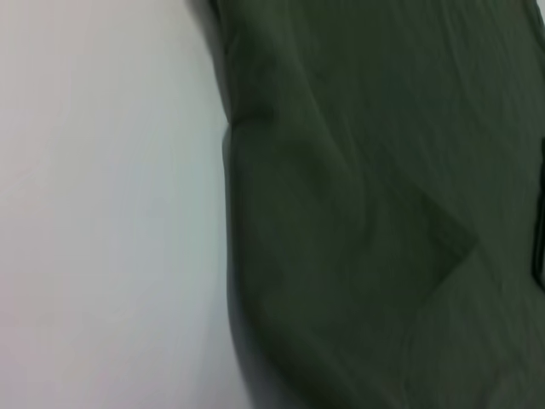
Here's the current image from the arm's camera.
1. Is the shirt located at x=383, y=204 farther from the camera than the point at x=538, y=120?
no
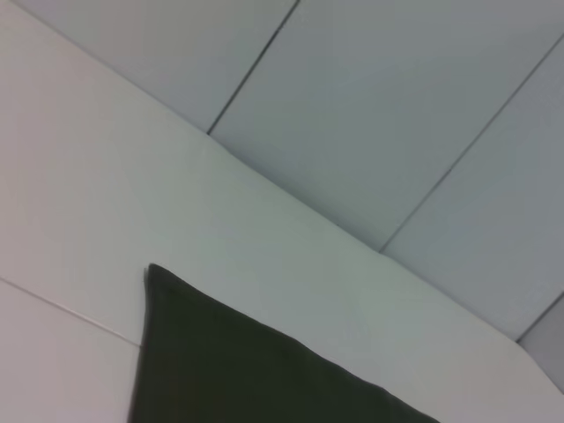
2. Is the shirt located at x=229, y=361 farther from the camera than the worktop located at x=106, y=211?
no
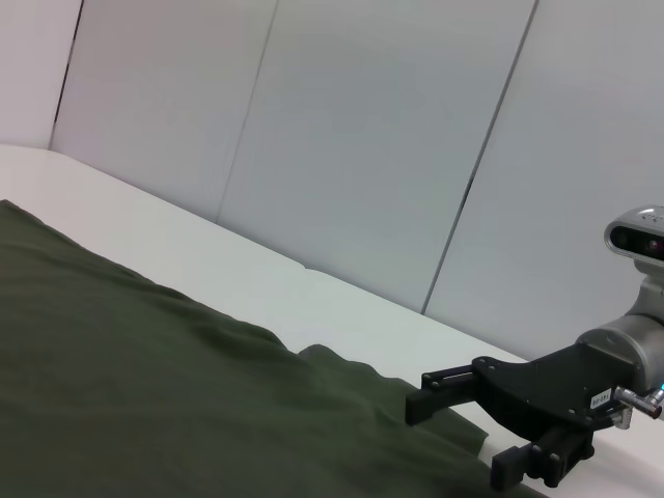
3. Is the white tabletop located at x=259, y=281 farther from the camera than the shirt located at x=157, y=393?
yes
